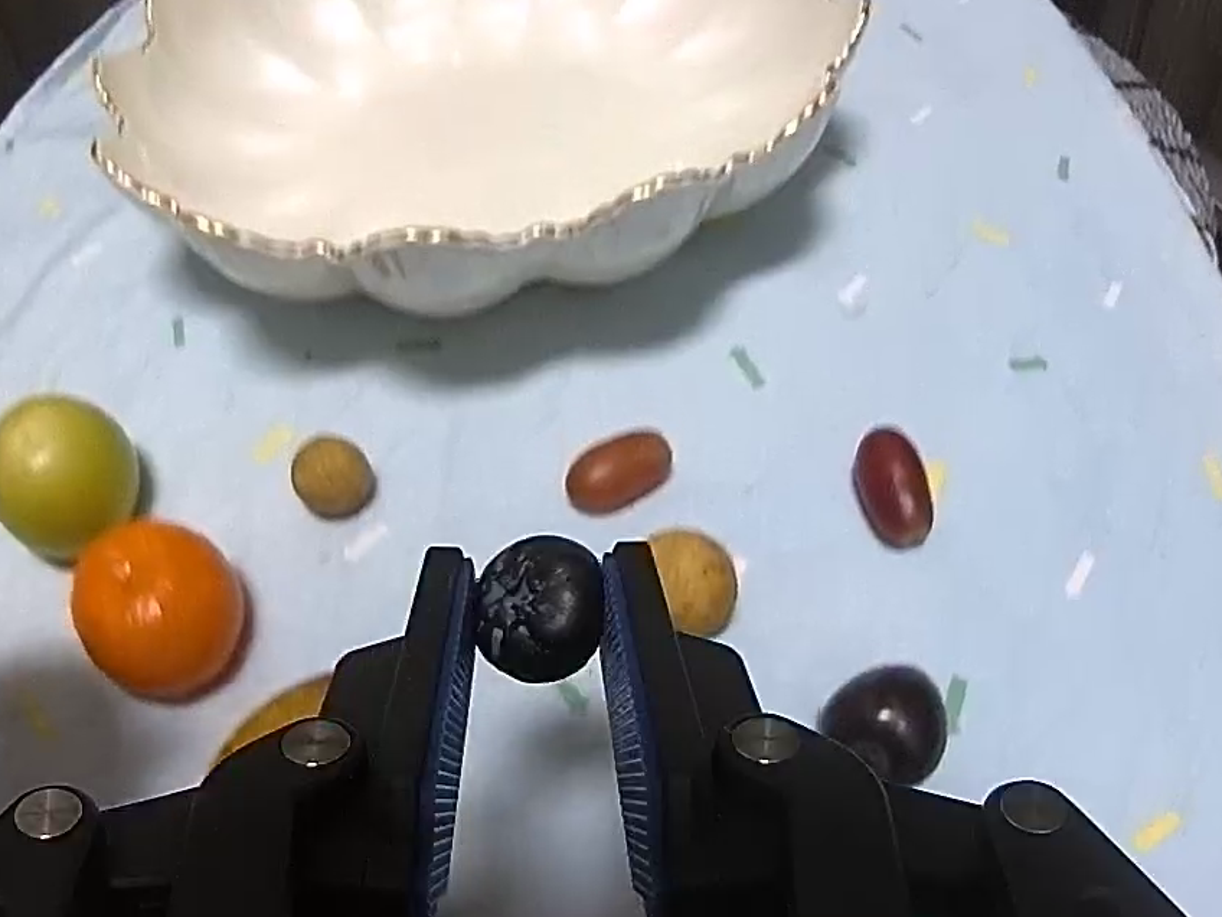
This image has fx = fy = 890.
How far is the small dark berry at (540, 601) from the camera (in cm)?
12.1
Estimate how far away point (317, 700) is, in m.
0.178
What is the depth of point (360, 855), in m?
0.069
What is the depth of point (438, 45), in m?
0.394
